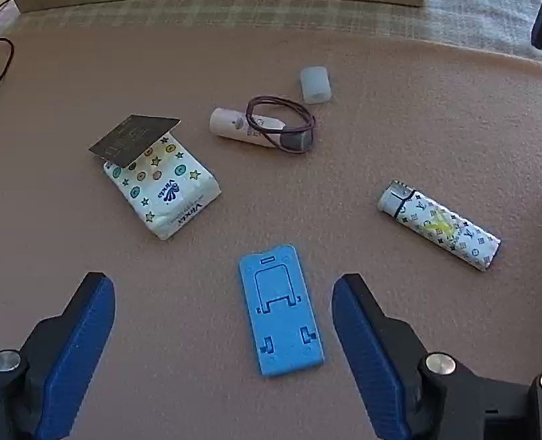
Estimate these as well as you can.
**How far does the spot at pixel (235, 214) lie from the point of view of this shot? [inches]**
11.1 inches.

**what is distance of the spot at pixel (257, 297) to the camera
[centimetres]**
25.0 centimetres.

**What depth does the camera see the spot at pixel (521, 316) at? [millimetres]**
216 millimetres.

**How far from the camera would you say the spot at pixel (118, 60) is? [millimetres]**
377 millimetres.

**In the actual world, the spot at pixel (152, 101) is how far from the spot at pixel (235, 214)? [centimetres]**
14.0 centimetres.

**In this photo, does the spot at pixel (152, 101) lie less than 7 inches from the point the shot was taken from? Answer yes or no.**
No.

